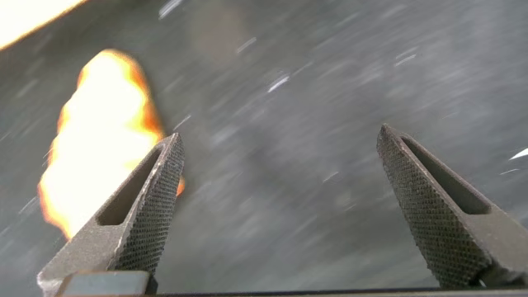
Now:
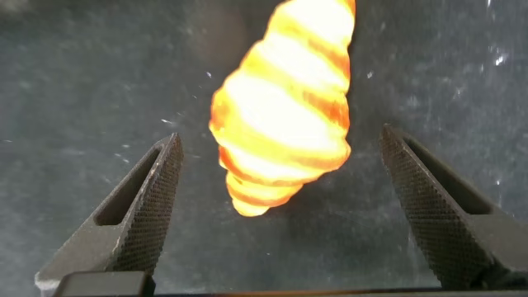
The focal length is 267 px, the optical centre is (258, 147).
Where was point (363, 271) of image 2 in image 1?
[254, 283]
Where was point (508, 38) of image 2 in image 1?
[277, 65]
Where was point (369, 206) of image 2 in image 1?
[234, 225]
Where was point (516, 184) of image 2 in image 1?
[346, 172]
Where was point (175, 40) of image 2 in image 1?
[15, 136]
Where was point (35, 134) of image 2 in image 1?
out of view
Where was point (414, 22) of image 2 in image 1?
[200, 73]
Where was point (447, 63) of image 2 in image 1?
[241, 94]
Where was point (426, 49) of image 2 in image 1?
[220, 89]
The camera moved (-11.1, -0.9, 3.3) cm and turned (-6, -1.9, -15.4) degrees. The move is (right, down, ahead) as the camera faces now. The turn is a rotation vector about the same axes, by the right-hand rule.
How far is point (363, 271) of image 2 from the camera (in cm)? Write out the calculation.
In image 1: (254, 283)
Lens distortion: small
Corrected for the turn = (254, 283) rotated by (6, 1.9, 15.4) degrees = (232, 245)
Shift in x = 232 - 363 = -131 px
Pixels from centre = 232 - 258 = -26 px
Depth = (focal length · move right - pixels from centre · move ahead) / shift = (267 · (-11.1) - (-26) · 3.3) / (-131) = (-2963.7 - (-85.8)) / (-131) = -2877.9 / (-131) = 22.0 cm
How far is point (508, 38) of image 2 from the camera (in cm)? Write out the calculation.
In image 1: (277, 65)
Lens distortion: small
Corrected for the turn = (277, 65) rotated by (6, 1.9, 15.4) degrees = (313, 43)
Shift in x = 313 - 508 = -195 px
Pixels from centre = 313 - 258 = 55 px
Depth = (focal length · move right - pixels from centre · move ahead) / shift = (267 · (-11.1) - 55 · 3.3) / (-195) = (-2963.7 - 181.5) / (-195) = -3145.2 / (-195) = 16.1 cm
